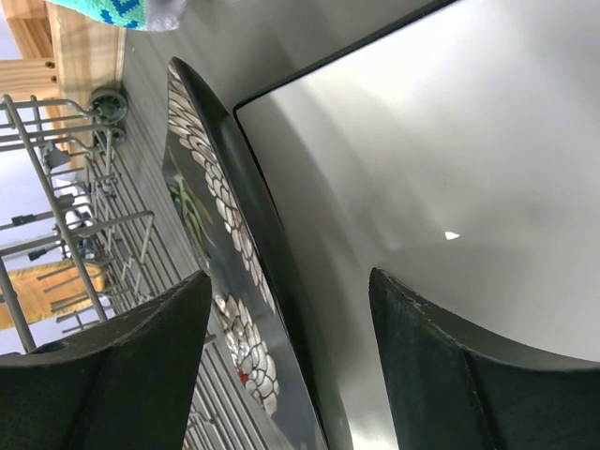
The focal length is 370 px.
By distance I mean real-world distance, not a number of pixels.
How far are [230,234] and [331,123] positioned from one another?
0.417ft

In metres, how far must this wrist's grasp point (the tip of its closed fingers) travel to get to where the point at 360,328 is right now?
0.04

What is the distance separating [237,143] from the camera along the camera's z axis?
13.0 centimetres

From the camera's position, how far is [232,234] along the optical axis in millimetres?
235

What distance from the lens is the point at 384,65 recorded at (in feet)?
0.37

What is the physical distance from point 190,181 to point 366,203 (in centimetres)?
16.4

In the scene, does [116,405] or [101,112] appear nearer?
[116,405]

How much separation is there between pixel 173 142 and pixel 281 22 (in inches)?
4.01

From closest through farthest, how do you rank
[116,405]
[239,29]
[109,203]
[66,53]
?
1. [116,405]
2. [239,29]
3. [66,53]
4. [109,203]

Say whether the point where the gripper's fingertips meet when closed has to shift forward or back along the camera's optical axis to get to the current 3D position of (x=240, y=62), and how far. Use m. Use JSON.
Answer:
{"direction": "forward", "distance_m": 0.045}

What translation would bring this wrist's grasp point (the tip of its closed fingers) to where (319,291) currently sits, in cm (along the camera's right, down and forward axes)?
(1.3, 1.0, 2.9)

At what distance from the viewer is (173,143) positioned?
0.23m

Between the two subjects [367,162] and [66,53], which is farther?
[66,53]

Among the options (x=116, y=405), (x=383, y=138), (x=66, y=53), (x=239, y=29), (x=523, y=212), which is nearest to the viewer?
(x=116, y=405)

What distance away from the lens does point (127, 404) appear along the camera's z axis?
7.4 cm

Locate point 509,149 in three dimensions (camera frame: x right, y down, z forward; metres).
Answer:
(0.056, -0.021, 0.097)

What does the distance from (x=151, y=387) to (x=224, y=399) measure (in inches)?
12.21

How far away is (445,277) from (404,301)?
0.080 feet

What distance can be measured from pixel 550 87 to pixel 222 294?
261 mm

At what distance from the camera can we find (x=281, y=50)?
166 millimetres

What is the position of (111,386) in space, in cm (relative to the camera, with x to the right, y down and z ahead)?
(-3.5, 2.9, 6.8)

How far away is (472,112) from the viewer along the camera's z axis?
0.328ft

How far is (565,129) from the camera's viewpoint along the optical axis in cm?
8.6

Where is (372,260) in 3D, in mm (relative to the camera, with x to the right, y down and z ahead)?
(29, 13, 148)

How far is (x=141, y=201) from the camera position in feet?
1.32

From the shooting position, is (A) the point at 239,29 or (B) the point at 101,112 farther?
(B) the point at 101,112

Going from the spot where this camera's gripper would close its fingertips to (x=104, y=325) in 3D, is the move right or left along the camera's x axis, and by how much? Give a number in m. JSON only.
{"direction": "left", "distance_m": 0.045}
